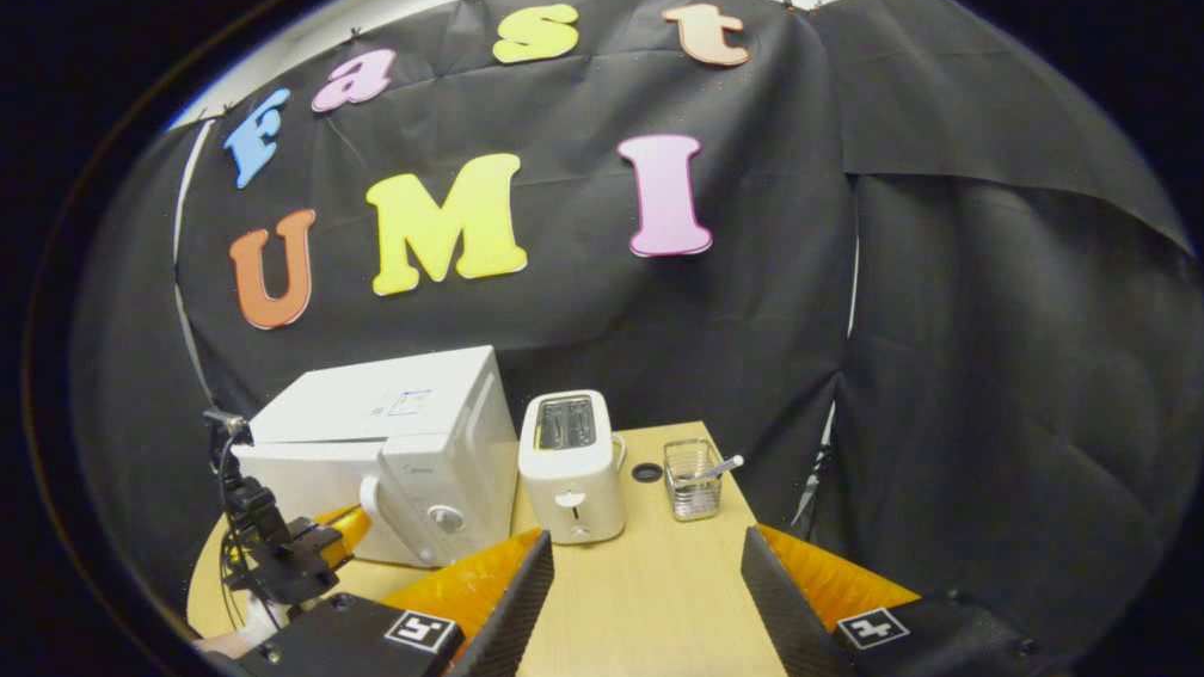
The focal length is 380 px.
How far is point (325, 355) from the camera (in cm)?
69.2
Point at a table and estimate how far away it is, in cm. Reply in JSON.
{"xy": [640, 641], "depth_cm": 34.5}
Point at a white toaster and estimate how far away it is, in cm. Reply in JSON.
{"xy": [572, 465], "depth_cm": 44.4}
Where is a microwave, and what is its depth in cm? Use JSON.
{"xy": [391, 450], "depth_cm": 33.6}
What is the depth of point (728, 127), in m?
0.610
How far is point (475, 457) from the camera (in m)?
0.434
